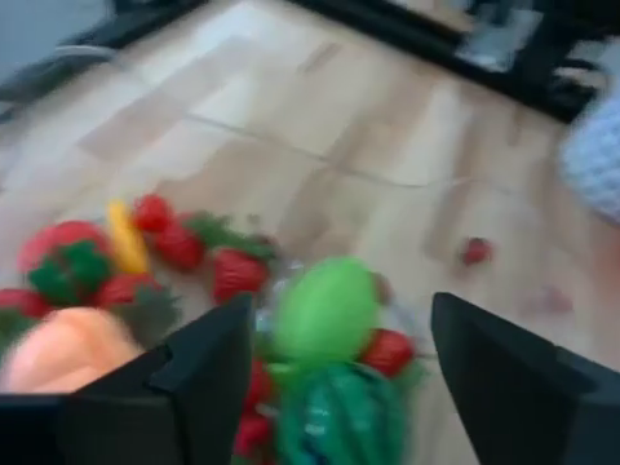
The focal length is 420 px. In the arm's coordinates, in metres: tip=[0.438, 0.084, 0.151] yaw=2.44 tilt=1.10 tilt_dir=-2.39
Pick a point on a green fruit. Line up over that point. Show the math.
Green fruit: pixel (327, 308)
Going straight down, the gripper lands at: (283, 425)
Error right in the picture ≈ 0.020 m
Error up in the picture ≈ 0.059 m
Picture right, in the arm's axes = (cos(yaw), sin(yaw)) = (cos(2.44), sin(2.44)) = (-0.764, 0.645)
Picture up, in the arm's axes = (-sin(yaw), cos(yaw)) = (-0.645, -0.764)
Move = error right * picture right + error up * picture up = 0.020 * (-0.764, 0.645) + 0.059 * (-0.645, -0.764) = (-0.053, -0.032) m
Target = tip + move = (0.438, 0.084) + (-0.053, -0.032) = (0.385, 0.052) m
Length of the move = sqrt((-0.053)^2 + (-0.032)^2) = 0.062 m
Already lined up (within 0.02 m)? 0.062 >= 0.02, so no
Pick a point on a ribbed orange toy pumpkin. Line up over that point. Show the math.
Ribbed orange toy pumpkin: pixel (78, 346)
Going straight down, the gripper lands at: (283, 425)
Error right in the picture ≈ -0.090 m
Error up in the picture ≈ 0.025 m
Picture right, in the arm's axes = (cos(yaw), sin(yaw)) = (cos(2.44), sin(2.44)) = (-0.764, 0.645)
Picture up, in the arm's axes = (-sin(yaw), cos(yaw)) = (-0.645, -0.764)
Move = error right * picture right + error up * picture up = -0.090 * (-0.764, 0.645) + 0.025 * (-0.645, -0.764) = (0.053, -0.077) m
Target = tip + move = (0.438, 0.084) + (0.053, -0.077) = (0.491, 0.007) m
Length of the move = sqrt(0.053^2 + (-0.077)^2) = 0.093 m
Already lined up (within 0.02 m)? 0.093 >= 0.02, so no
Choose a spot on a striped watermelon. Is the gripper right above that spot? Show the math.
Striped watermelon: pixel (342, 421)
Going straight down, the gripper lands at: (283, 425)
Error right in the picture ≈ 0.021 m
Error up in the picture ≈ -0.002 m
Picture right, in the arm's axes = (cos(yaw), sin(yaw)) = (cos(2.44), sin(2.44)) = (-0.764, 0.645)
Picture up, in the arm's axes = (-sin(yaw), cos(yaw)) = (-0.645, -0.764)
Move = error right * picture right + error up * picture up = 0.021 * (-0.764, 0.645) + (-0.002) * (-0.645, -0.764) = (-0.015, 0.015) m
Target = tip + move = (0.438, 0.084) + (-0.015, 0.015) = (0.423, 0.099) m
Length of the move = sqrt((-0.015)^2 + 0.015^2) = 0.021 m
Lined up (within 0.02 m)? 0.021 >= 0.02, so no
